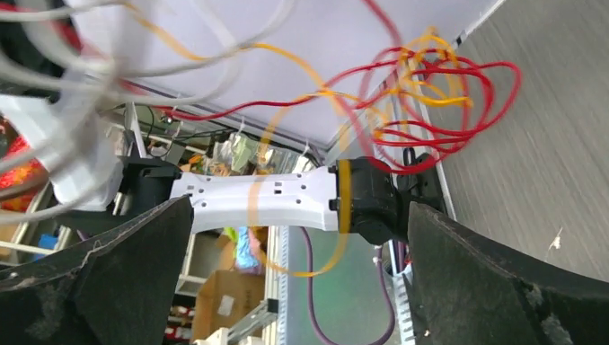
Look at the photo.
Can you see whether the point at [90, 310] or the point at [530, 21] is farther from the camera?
The point at [530, 21].
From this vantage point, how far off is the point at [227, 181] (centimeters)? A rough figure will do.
Approximately 45cm.
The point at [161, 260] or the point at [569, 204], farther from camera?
The point at [569, 204].
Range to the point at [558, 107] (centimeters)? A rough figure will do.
Approximately 39cm.
